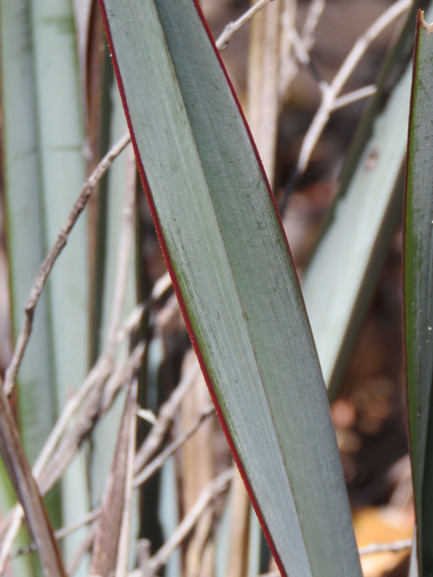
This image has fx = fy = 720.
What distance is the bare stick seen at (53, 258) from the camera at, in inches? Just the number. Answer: 8.4
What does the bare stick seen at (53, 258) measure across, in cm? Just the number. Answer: 0.3
